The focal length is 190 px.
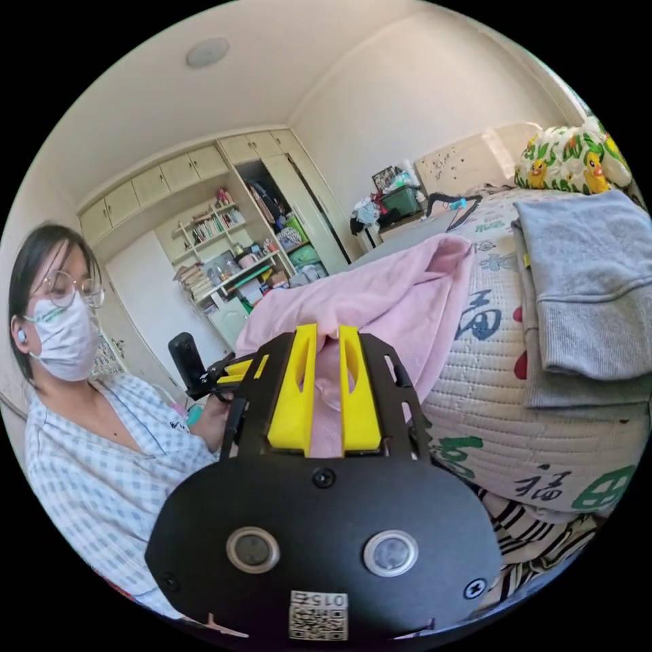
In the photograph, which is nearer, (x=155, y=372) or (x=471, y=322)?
(x=471, y=322)

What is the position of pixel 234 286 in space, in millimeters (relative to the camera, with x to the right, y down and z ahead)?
(-1217, -595, 2415)

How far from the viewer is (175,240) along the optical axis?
7.702 feet

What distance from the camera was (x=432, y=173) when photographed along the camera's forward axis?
169.0 cm

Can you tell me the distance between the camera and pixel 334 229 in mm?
3061

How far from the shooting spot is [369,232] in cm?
243.3

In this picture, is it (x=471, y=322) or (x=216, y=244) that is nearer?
(x=471, y=322)

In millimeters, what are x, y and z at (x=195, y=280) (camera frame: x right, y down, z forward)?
(-1652, -630, 2094)

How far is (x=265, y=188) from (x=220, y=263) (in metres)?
1.481

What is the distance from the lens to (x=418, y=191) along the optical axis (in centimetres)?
188.9

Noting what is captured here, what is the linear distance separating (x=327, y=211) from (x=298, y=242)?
810 millimetres

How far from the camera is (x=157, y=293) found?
90.95 inches

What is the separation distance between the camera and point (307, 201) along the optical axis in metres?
2.778

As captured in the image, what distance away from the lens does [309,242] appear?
294.3 cm

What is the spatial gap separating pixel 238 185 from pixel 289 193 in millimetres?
830

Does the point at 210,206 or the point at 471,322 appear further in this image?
the point at 210,206

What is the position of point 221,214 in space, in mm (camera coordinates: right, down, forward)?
(-1710, -1933, 2603)

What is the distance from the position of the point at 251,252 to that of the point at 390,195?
7.112 feet

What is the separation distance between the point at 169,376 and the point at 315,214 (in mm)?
3584

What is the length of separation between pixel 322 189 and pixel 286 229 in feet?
3.582

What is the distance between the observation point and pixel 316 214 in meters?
2.882
